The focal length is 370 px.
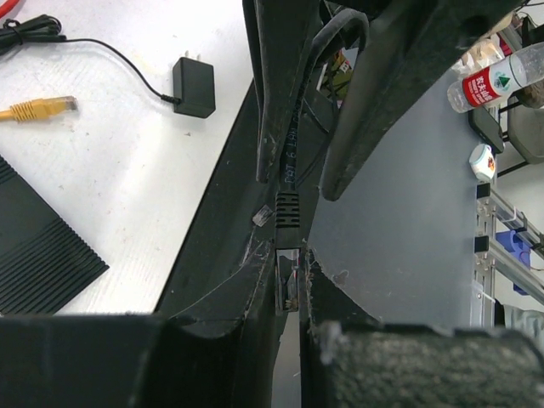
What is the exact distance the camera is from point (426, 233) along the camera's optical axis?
1.891 ft

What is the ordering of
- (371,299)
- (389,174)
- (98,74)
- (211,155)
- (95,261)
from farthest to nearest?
(389,174) > (371,299) > (211,155) > (98,74) > (95,261)

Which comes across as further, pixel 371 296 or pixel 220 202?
pixel 371 296

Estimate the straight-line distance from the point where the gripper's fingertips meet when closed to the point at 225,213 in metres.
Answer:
0.24

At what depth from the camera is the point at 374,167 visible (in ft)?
1.74

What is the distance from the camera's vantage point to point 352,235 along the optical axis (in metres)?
0.47

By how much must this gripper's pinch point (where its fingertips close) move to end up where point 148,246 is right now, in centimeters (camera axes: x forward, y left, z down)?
(18.1, 11.4, 1.9)

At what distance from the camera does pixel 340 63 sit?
0.54 m

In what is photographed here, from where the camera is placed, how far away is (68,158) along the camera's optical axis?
0.31 meters

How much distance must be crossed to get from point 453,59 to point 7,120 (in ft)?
1.03

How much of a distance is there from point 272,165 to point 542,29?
1.43 meters

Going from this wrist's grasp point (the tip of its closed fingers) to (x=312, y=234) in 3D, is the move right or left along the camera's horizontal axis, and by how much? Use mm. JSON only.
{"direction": "right", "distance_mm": 42}

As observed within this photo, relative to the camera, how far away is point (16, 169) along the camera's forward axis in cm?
28.9

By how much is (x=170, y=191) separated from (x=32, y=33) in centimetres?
16.1

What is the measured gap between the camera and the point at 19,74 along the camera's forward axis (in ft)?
1.00

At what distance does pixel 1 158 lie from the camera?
0.862 feet

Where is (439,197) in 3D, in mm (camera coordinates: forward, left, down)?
(623, -296, -11)

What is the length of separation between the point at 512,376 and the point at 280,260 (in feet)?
0.32

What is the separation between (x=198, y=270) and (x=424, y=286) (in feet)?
1.20

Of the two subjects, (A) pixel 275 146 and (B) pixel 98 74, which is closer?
(A) pixel 275 146

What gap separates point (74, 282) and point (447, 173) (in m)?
0.61

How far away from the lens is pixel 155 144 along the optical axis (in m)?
0.35

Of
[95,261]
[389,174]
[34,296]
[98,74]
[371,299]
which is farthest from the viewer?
[389,174]

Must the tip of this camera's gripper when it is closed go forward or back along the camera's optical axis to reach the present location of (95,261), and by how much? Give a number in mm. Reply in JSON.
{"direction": "forward", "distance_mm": 132}

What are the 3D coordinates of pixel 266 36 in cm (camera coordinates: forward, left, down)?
(10.2, 0.1, -4.6)

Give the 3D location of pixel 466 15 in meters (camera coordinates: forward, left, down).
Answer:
(0.091, -0.050, -0.049)

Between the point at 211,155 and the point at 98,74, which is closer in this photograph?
the point at 98,74
